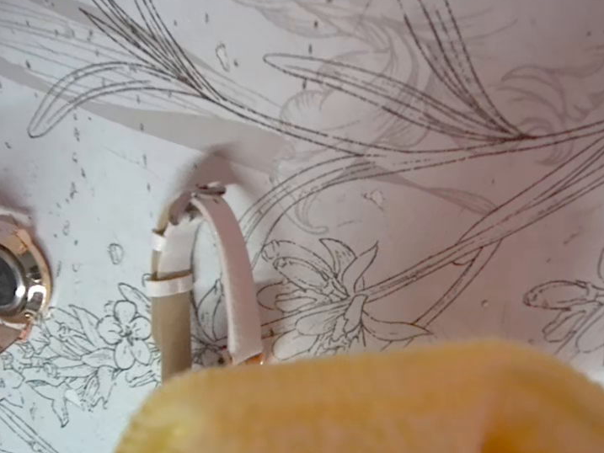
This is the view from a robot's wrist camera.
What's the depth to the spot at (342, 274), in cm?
16.5
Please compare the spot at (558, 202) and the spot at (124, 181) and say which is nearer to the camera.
spot at (558, 202)
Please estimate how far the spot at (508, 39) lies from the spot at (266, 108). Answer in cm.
6.6
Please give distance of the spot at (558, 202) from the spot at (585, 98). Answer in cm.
2.4
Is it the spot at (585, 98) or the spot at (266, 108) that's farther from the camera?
spot at (266, 108)
